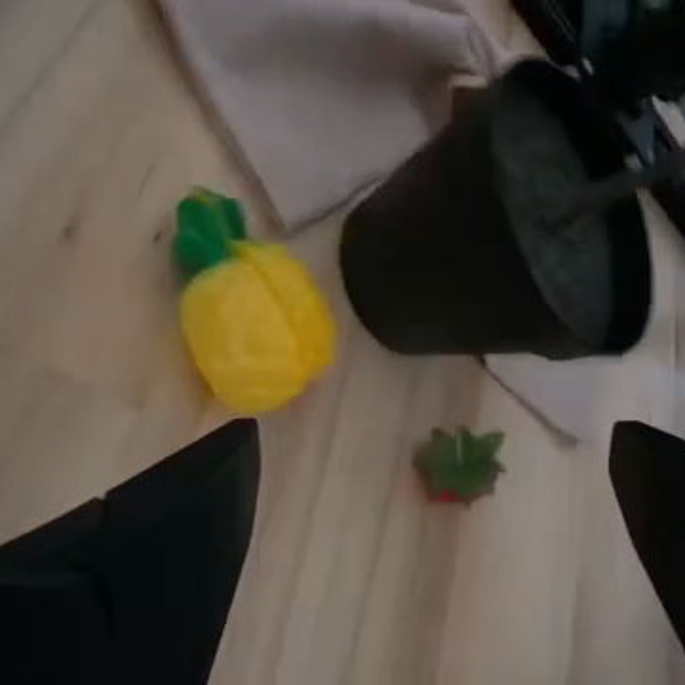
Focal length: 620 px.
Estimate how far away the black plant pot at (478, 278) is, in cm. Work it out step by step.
Actual size: about 10.0 cm
Opposite edges: (495, 82), (495, 352)
Apparent size = 352 - 82 = 270 px
Distance = focal length * actual size / apparent size = 620 * 10.0 / 270 = 23.0 cm
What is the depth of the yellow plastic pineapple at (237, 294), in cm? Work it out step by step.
Actual size: about 7.6 cm
Opposite edges: (181, 204), (299, 393)
Apparent size = sqrt((299 - 181)^2 + (393 - 204)^2) = 223 px
Distance = focal length * actual size / apparent size = 620 * 7.6 / 223 = 21.1 cm
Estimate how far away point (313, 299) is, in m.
0.206
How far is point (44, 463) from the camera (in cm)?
17.7
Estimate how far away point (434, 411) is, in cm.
30.1
